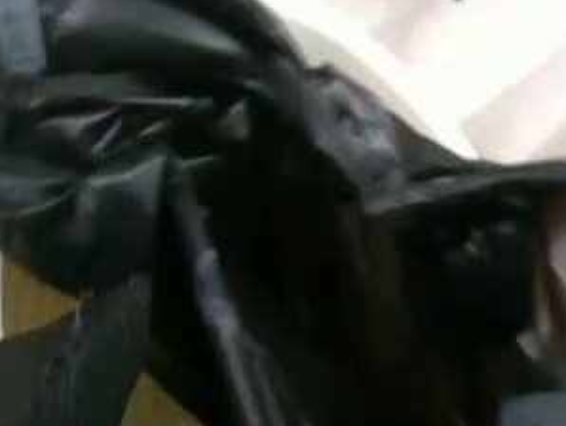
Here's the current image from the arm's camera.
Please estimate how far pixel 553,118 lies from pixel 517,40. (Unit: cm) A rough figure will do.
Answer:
Roughly 13cm in a straight line.
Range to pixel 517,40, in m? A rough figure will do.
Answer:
The depth is 0.64m.
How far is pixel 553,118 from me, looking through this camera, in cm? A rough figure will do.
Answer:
73cm from the camera.
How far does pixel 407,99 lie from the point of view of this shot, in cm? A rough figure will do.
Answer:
About 32cm.
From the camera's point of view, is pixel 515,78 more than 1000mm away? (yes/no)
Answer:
no
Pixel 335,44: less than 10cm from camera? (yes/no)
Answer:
no
